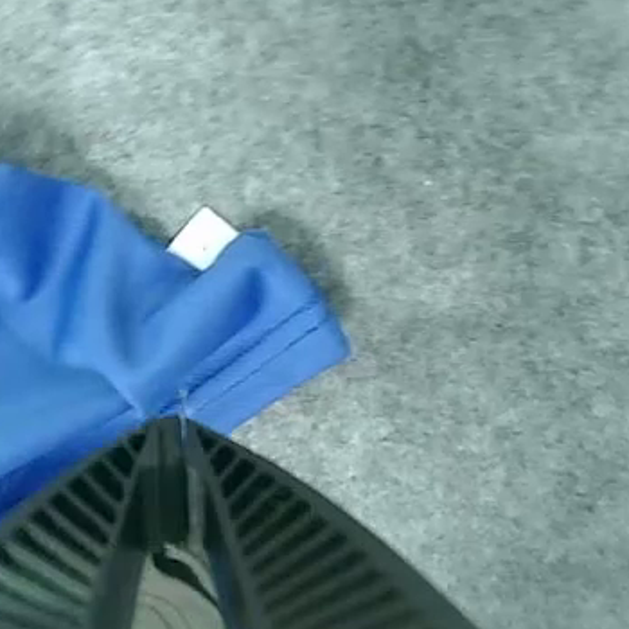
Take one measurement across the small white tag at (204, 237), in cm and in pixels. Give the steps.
Actual size ≈ 1.6 cm
Endpoints: (185, 261), (221, 218)
Apparent size = sqrt((221 - 185)^2 + (261 - 218)^2) = 56 px
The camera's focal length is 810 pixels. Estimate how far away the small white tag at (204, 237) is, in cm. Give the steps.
Distance from the camera = focal length * actual size / apparent size = 810 * 1.6 / 56 = 23.1 cm
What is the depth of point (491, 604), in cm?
24.7
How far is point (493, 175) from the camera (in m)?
0.228
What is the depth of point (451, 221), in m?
0.230
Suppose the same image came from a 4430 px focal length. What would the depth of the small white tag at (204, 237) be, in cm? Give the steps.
Distance from the camera = focal length * actual size / apparent size = 4430 * 1.6 / 56 = 126.6 cm
